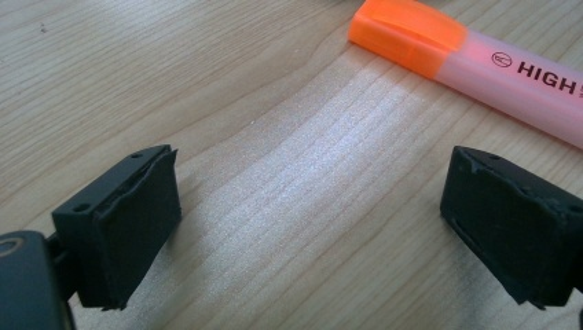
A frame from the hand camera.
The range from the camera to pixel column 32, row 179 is 102 mm.
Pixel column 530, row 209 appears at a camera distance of 64 mm.
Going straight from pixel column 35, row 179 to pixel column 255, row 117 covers 79 mm.
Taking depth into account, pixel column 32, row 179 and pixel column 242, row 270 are 80 mm apart.
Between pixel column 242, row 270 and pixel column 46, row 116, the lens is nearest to pixel column 242, row 270.
